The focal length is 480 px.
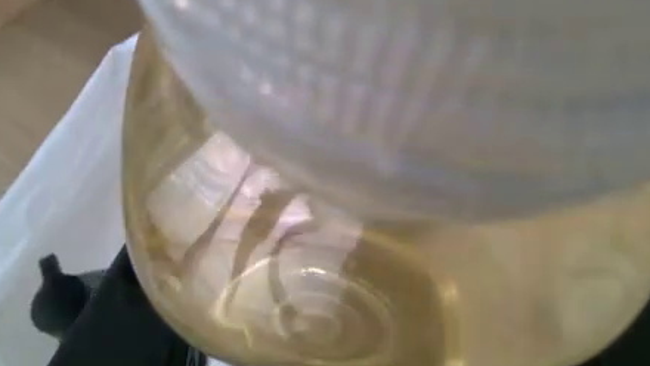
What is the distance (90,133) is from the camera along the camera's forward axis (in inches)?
13.52

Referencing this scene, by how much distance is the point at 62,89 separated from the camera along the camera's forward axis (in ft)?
1.856

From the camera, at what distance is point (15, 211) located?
312mm

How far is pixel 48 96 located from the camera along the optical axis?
560mm

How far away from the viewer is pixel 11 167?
1.625ft

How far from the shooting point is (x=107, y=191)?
14.16 inches

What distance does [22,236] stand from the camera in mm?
314

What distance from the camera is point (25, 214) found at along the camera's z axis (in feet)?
1.036

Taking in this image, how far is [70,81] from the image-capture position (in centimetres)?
57.5
